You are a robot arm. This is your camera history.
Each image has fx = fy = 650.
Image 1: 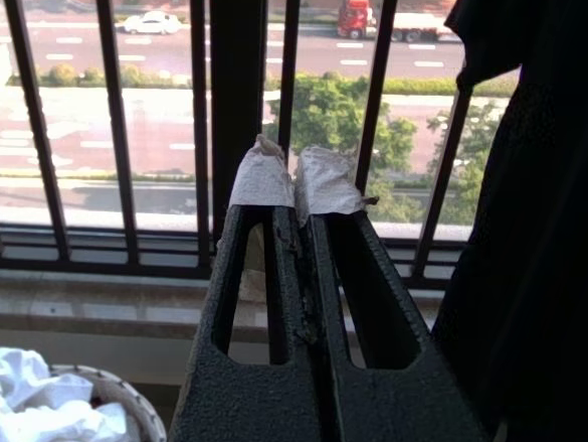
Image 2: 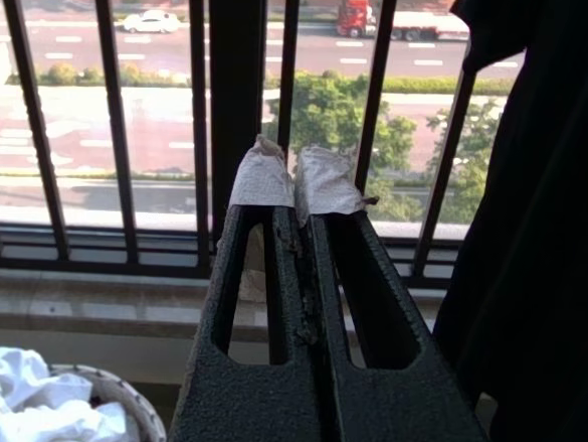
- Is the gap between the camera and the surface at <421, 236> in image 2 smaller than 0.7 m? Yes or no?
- No
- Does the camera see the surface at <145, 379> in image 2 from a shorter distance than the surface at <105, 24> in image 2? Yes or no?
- No
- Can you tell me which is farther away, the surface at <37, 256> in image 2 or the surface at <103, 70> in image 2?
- The surface at <37, 256> in image 2
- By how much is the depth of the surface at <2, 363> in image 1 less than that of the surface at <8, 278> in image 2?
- 0.26 m
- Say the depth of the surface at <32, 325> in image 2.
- 1.18 m
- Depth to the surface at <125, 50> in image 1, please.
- 0.96 m
